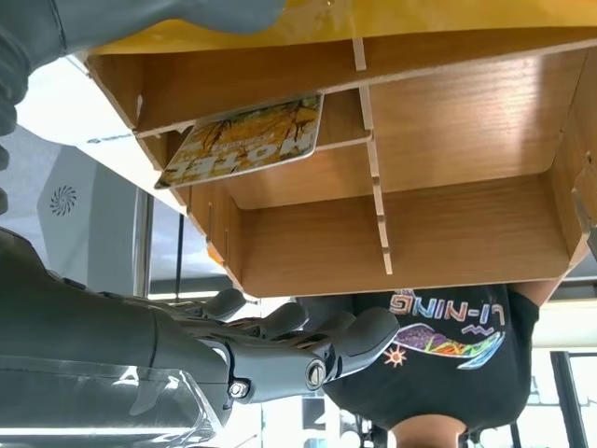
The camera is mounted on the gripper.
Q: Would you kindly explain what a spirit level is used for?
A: A spirit level is used to check whether a surface is perfectly horizontal or vertical.
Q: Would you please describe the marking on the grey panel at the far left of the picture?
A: It has a round, swirl-like pattern of small dark slots.
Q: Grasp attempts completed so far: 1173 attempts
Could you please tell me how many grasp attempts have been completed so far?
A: So far, 1173 grasp attempts have been completed.
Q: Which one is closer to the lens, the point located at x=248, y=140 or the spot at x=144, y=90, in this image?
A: the point located at x=248, y=140
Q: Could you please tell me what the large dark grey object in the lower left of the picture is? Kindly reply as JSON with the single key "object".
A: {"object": "robotic hand"}
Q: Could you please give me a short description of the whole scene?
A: The view appears upside down and shows an open wooden unit with compartments, one of which holds a colourful flat piece with lettering on it. Dark grey robotic parts reach in from the left, and a person in a black shirt with a colourful print is behind the unit. The background is a bright indoor space.
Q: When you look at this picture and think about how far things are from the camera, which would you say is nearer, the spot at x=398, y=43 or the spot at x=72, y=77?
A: the spot at x=398, y=43
